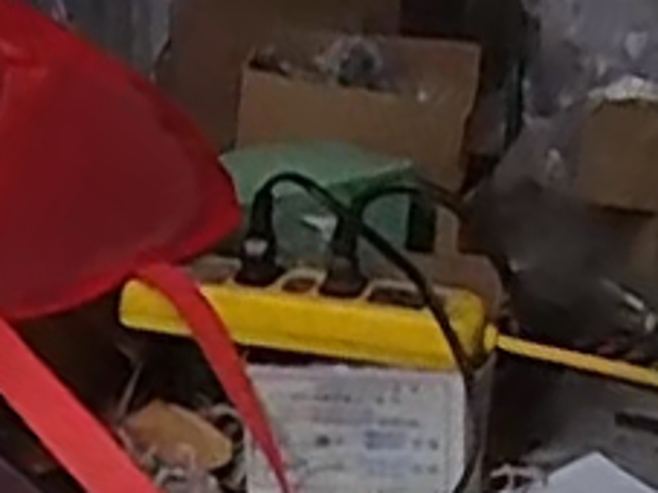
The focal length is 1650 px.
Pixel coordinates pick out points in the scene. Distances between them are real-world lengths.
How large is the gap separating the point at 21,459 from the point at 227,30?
1.16 meters

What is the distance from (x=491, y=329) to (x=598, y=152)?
21.1cm

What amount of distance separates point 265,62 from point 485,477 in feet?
1.11

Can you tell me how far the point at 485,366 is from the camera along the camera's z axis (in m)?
0.76

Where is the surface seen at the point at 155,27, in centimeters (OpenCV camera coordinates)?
(-29.6, -37.3, 278.8)

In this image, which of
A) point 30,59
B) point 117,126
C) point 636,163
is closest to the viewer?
point 30,59

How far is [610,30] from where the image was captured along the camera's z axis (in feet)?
3.10

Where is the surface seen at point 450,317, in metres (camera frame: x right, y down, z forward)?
(0.056, 0.033, 0.761)

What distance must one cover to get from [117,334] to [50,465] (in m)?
0.10

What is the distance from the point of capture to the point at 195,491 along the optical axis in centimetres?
73.3

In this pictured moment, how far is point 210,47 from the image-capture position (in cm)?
184.4

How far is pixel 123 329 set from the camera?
79.3 centimetres

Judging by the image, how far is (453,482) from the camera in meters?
0.77

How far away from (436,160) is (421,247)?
0.08 meters

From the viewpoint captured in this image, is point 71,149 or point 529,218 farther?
point 529,218

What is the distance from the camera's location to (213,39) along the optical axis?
183.9 centimetres

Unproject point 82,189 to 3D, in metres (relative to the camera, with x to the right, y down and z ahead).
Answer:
(-0.115, -0.026, 0.761)

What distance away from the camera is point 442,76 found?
0.99 meters

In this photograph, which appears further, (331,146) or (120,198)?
(331,146)

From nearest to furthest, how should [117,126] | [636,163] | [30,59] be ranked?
1. [30,59]
2. [117,126]
3. [636,163]

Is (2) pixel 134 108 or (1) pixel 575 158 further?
(1) pixel 575 158

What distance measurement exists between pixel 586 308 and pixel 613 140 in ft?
0.37

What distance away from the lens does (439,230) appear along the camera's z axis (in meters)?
0.91
